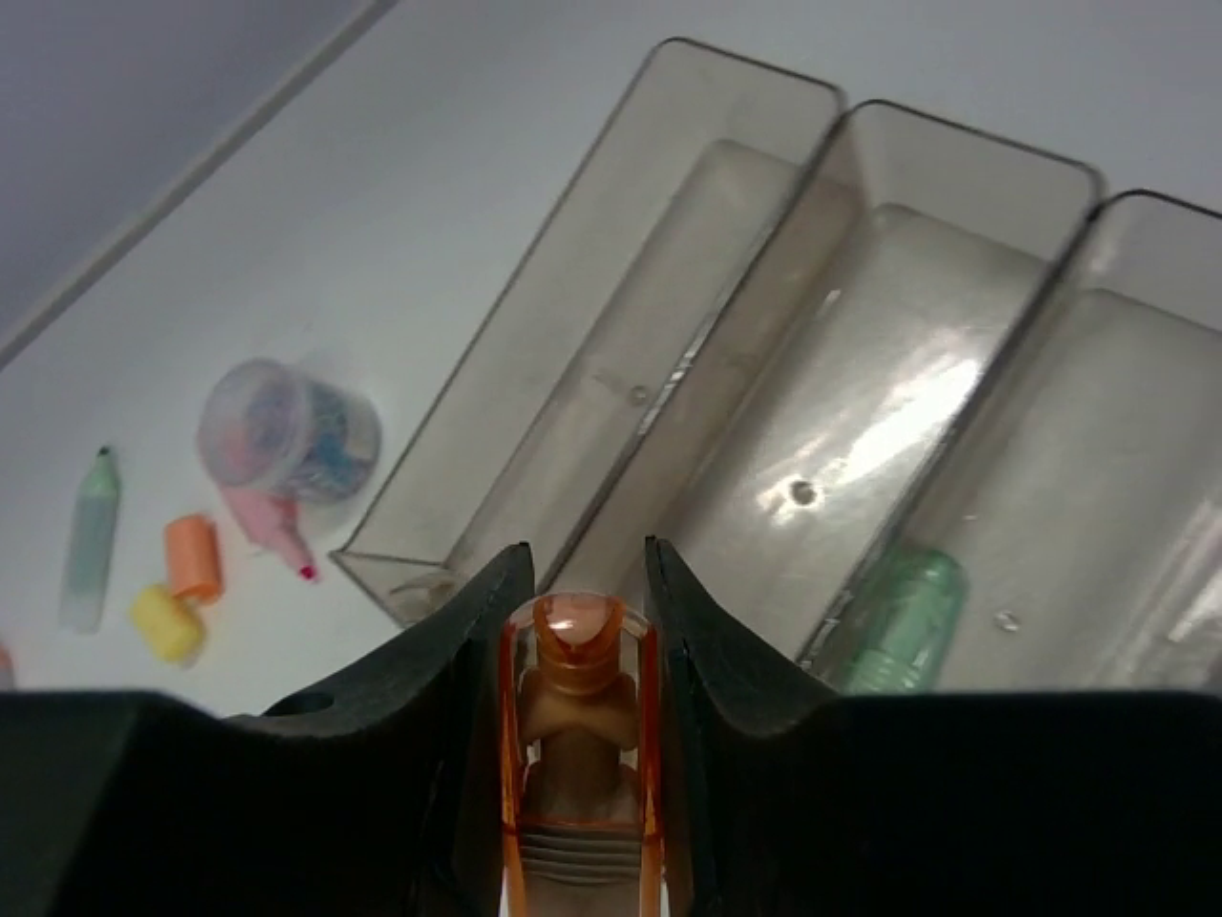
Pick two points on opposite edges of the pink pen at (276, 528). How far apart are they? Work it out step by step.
Physical span ~ 2.5 cm
Edge pixels: (252, 544), (296, 517)
Span in pixels = sqrt((296 - 252)**2 + (544 - 517)**2) = 52 px
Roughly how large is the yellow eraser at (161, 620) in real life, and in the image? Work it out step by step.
Physical span ~ 4.2 cm
Edge pixels: (137, 596), (194, 652)
Span in pixels = sqrt((194 - 137)**2 + (652 - 596)**2) = 80 px
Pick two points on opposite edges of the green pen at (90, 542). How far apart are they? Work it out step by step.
Physical span ~ 10.4 cm
Edge pixels: (77, 631), (105, 448)
Span in pixels = sqrt((105 - 77)**2 + (631 - 448)**2) = 185 px
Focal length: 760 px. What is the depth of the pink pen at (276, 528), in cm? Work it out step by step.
Distance from the camera = focal length * physical span / span in pixels = 760 * 2.5 / 52 = 36.5 cm
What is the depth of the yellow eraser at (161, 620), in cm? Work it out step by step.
Distance from the camera = focal length * physical span / span in pixels = 760 * 4.2 / 80 = 39.9 cm
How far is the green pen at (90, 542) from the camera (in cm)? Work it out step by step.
Distance from the camera = focal length * physical span / span in pixels = 760 * 10.4 / 185 = 42.7 cm
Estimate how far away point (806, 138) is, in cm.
29.2
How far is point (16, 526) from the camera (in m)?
0.458
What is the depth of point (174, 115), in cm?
46.0
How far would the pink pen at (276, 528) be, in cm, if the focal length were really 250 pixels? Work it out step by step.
Distance from the camera = focal length * physical span / span in pixels = 250 * 2.5 / 52 = 12.0 cm
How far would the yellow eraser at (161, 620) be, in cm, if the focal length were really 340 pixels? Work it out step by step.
Distance from the camera = focal length * physical span / span in pixels = 340 * 4.2 / 80 = 17.9 cm
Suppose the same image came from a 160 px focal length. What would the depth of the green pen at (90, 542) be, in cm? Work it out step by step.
Distance from the camera = focal length * physical span / span in pixels = 160 * 10.4 / 185 = 9.0 cm
